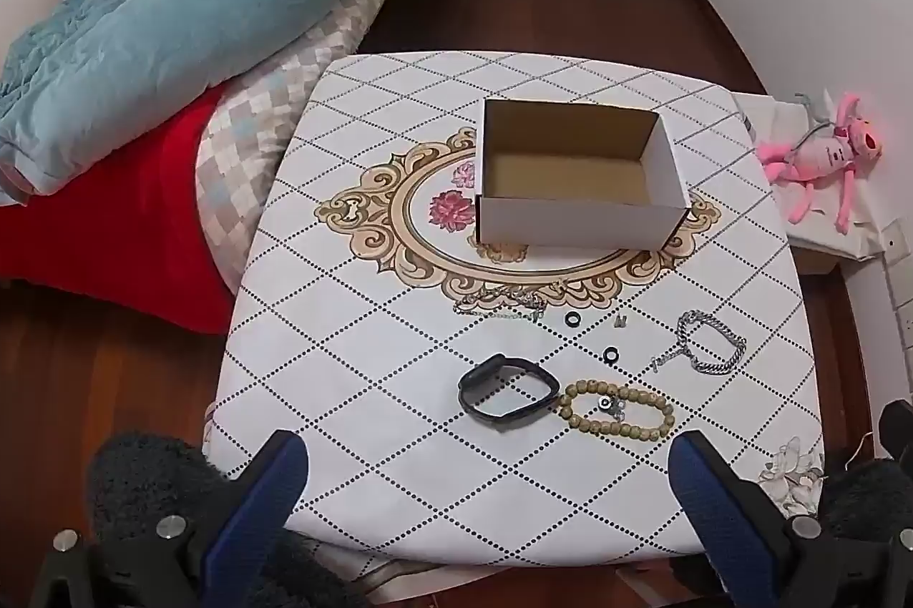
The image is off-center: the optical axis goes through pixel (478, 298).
From the gripper camera's point of view, where exactly is the black wristband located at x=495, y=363? Please answer with x, y, z in meters using the axes x right, y up, z backward. (0.007, -0.044, -0.331)
